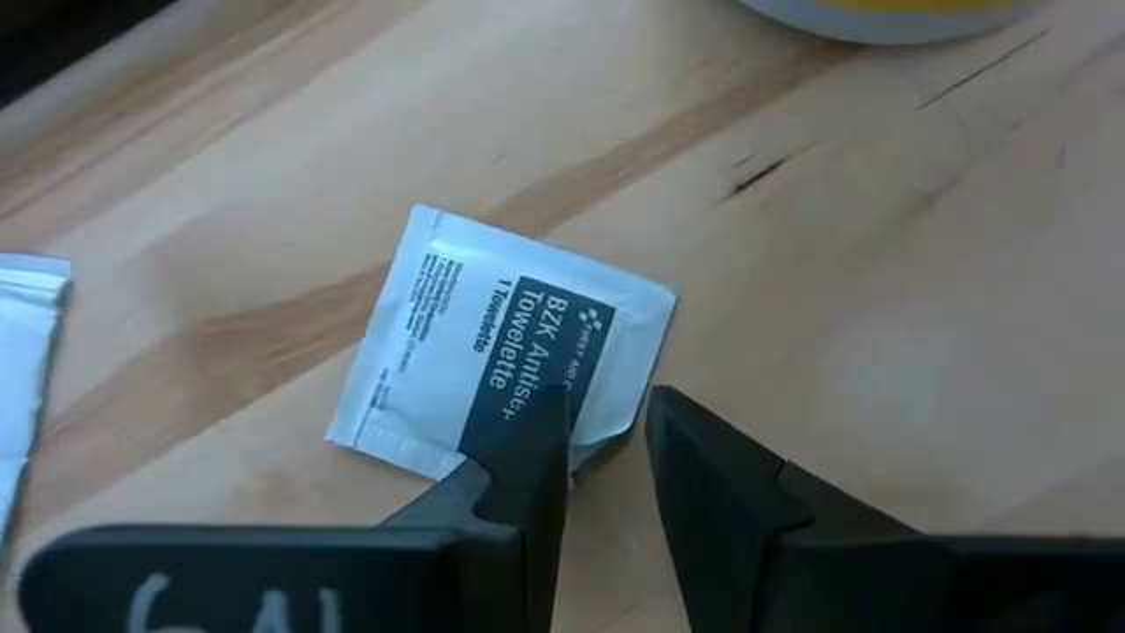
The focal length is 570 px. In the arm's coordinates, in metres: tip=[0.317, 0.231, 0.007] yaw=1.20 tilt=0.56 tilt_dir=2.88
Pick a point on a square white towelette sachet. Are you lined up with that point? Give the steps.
Square white towelette sachet: at (501, 343)
Where the gripper would land: (619, 420)
Error right in the picture ~ -0.023 m
Error up in the picture ~ 0.015 m
Picture right, in the arm's axes = (cos(yaw), sin(yaw)) = (cos(1.20), sin(1.20)) = (0.362, 0.932)
Picture up, in the arm's axes = (-sin(yaw), cos(yaw)) = (-0.932, 0.362)
Move = error right * picture right + error up * picture up = -0.023 * (0.362, 0.932) + 0.015 * (-0.932, 0.362) = (-0.022, -0.016) m
Target = tip + move = (0.317, 0.231) + (-0.022, -0.016) = (0.295, 0.215) m
Distance to move = sqrt((-0.022)**2 + (-0.016)**2) = 0.027 m
Lined up (within 0.02 m)? 0.027 >= 0.02, so no
